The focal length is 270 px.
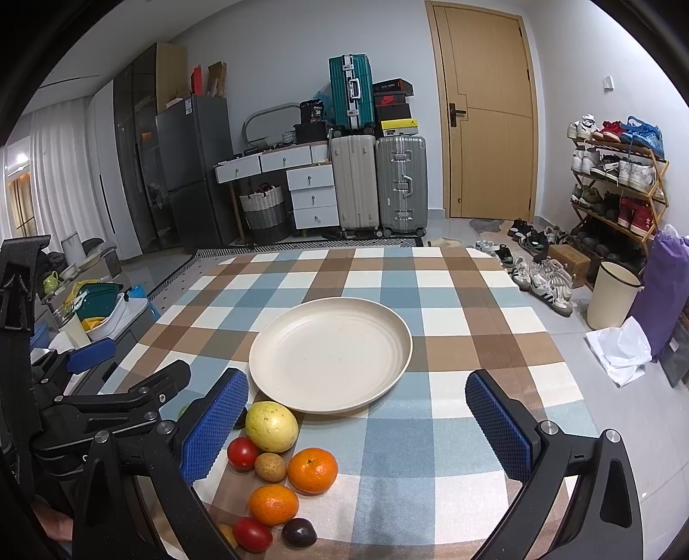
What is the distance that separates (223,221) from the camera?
6.796ft

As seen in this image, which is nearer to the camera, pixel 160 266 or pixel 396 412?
pixel 396 412

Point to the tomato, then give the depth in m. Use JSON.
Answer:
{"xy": [242, 453], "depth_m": 0.190}

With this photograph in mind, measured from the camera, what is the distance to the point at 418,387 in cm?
27.6

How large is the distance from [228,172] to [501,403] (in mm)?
2251

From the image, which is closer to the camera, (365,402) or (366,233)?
(365,402)

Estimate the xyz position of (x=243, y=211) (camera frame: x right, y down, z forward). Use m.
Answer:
(-1.047, -0.799, 2.172)

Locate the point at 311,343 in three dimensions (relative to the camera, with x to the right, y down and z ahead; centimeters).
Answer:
(-6.1, 6.0, 34.6)

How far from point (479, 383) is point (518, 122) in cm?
270.6

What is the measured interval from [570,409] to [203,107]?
267.7 cm

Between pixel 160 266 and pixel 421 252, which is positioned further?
pixel 160 266

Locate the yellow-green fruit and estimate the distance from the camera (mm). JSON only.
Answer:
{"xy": [271, 425], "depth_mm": 200}

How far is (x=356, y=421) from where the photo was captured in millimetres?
246

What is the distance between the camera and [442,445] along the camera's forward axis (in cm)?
21.2

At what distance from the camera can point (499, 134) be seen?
1.794 metres

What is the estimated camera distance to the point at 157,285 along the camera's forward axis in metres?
1.767

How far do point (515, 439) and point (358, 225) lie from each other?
1.972 meters

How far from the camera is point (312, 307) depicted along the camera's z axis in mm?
389

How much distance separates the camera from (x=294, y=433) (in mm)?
210
